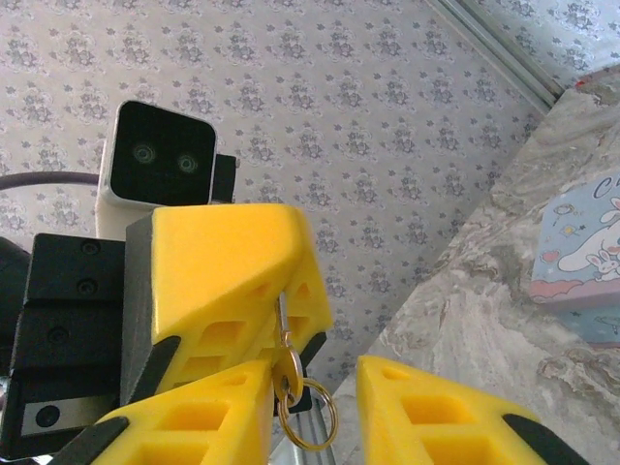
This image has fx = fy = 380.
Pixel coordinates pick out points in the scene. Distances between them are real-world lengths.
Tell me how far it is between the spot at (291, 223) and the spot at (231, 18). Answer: 0.664 metres
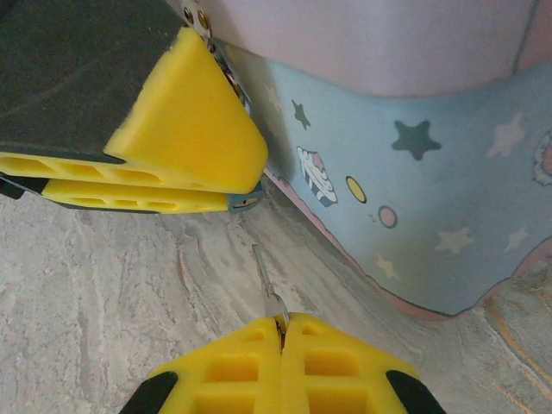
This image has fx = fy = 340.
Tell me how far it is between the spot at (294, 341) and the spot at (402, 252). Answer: 0.032 metres
